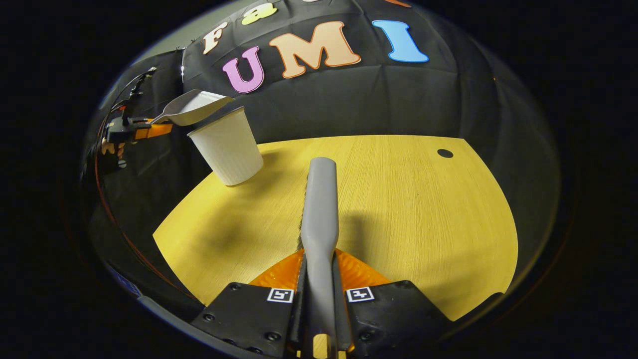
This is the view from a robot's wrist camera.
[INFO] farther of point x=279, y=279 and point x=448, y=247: point x=448, y=247
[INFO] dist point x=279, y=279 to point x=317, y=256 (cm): 3.3
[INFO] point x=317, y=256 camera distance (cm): 10.1
